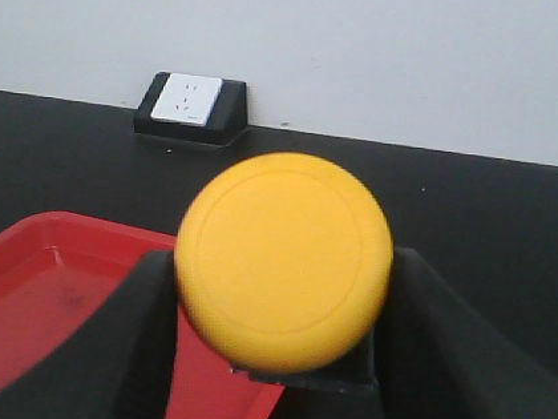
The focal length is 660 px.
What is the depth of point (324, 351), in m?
0.10
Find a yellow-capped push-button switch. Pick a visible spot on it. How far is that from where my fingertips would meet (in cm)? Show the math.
Where the fingertips would meet: pixel (278, 299), depth: about 12.0 cm
Yellow-capped push-button switch: pixel (283, 246), depth: about 11.0 cm
Ahead = object depth - fingertip depth = 11.0 - 12.0 = -1.0 cm
Right of the fingertips: about 0.1 cm
Down from the fingertips: about -1.1 cm
Total distance = sqrt(ahead^2 + right^2 + down^2) = sqrt((-1.0)^2 + 0.1^2 + (-1.1)^2) = 1.5 cm
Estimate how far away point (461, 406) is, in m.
0.07
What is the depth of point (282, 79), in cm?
94.7
